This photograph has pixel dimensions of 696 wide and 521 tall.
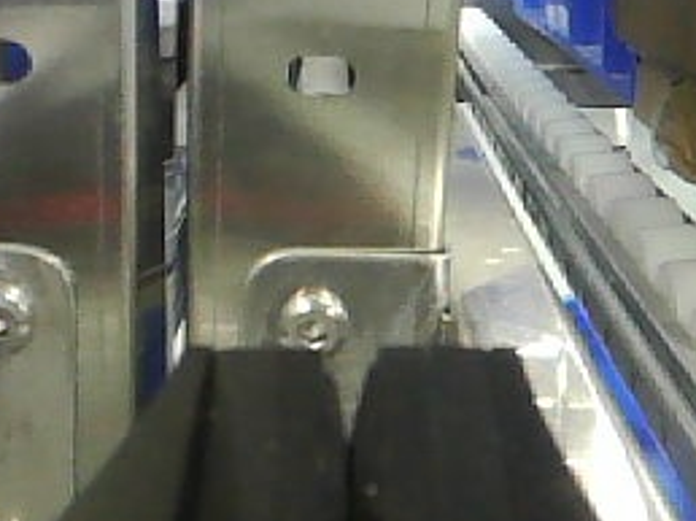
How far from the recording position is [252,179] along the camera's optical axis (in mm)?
241

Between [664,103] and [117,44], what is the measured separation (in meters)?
0.335

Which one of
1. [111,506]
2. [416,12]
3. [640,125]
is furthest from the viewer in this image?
[640,125]

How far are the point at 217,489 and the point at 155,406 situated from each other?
1.3 centimetres

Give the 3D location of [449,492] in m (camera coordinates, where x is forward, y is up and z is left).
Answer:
(0.091, -0.015, -0.007)

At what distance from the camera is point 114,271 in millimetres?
244

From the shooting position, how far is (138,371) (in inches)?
10.22

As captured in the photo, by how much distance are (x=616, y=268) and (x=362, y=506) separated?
35.9 cm

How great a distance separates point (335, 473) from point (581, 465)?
0.126 metres

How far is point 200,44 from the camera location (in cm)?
23.3

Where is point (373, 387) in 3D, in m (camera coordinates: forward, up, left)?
(0.102, -0.009, -0.002)

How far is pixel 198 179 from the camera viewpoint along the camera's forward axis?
0.794ft

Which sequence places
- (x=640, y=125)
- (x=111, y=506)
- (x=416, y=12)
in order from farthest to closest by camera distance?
1. (x=640, y=125)
2. (x=416, y=12)
3. (x=111, y=506)

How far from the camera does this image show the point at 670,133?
505 millimetres

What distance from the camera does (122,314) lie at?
0.250 meters

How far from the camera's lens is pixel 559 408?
0.215 metres

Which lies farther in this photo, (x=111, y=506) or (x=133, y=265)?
(x=133, y=265)

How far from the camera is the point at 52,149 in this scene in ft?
0.764

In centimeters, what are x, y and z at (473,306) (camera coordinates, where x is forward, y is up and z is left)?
(24.2, -0.8, -2.2)

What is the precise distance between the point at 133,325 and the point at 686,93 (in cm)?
29.2

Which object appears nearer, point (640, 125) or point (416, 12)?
point (416, 12)
